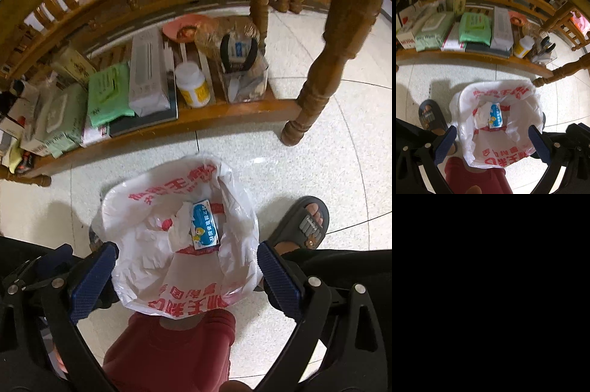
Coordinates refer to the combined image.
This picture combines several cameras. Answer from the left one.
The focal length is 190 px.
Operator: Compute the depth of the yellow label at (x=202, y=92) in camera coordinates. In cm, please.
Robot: 28.2 centimetres
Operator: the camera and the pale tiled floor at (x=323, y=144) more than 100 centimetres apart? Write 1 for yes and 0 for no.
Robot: 0
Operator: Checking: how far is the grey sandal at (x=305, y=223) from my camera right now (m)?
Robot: 0.352 metres
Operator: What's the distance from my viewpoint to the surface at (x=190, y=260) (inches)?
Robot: 15.7 inches
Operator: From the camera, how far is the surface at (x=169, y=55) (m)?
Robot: 0.325 metres
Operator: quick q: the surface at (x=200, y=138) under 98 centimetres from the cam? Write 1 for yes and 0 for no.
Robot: 1
